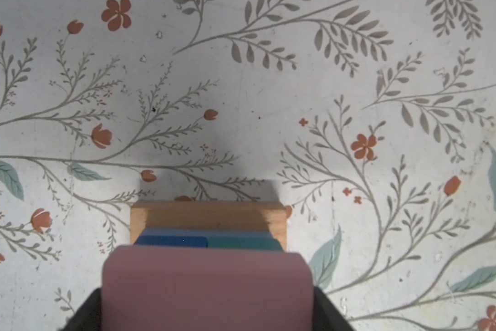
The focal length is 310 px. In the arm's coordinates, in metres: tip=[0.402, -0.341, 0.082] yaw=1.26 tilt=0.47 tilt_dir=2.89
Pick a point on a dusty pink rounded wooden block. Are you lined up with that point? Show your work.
Dusty pink rounded wooden block: pixel (205, 323)
Spot straight below the gripper: (202, 308)
Offset right in the image ≈ 0.001 m
Offset up in the image ≈ 0.000 m
Image right, in the arm's axes = (cos(yaw), sin(yaw)) = (cos(1.26), sin(1.26)) = (0.306, 0.952)
Image up, in the arm's axes = (-sin(yaw), cos(yaw)) = (-0.952, 0.306)
Move = offset right × image right + offset up × image up = 0.001 × (0.306, 0.952) + 0.000 × (-0.952, 0.306) = (0.000, 0.001) m
Goal = tip + move = (0.402, -0.341) + (0.000, 0.001) = (0.402, -0.340) m
Length of the move = √(0.000² + 0.001²) = 0.001 m
Lined up (within 0.02 m)? 0.001 < 0.02, so yes
